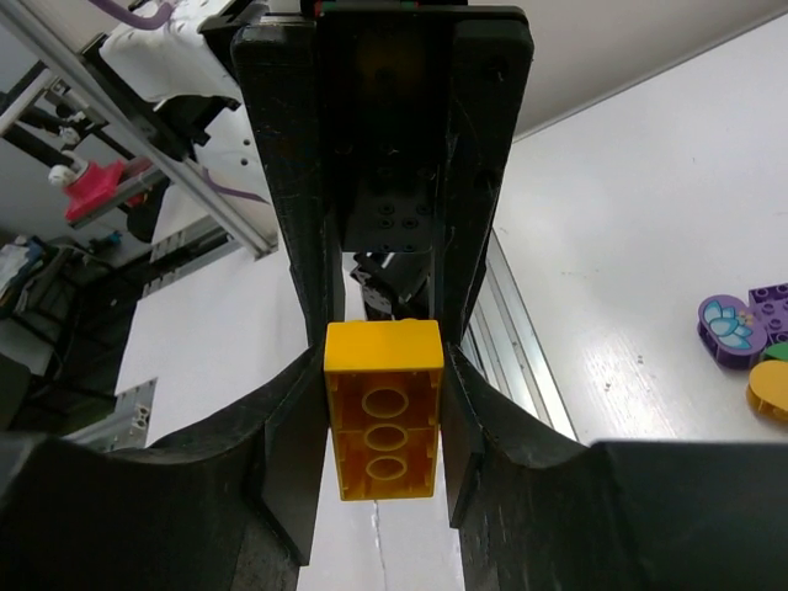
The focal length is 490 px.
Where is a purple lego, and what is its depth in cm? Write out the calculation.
Pixel: (734, 337)
Edge pixels: (709, 349), (753, 314)
Size in pixels = sqrt((753 - 709)**2 + (349 - 314)**2) = 56 px
Physical size ~ 4.6 cm
Distance from the camera = focal length * physical size / size in pixels = 490 * 4.6 / 56 = 40.2 cm
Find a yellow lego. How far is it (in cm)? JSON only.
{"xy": [384, 366], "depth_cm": 12.7}
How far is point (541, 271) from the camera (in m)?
0.574
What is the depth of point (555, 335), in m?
0.520
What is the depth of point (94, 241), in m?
2.479
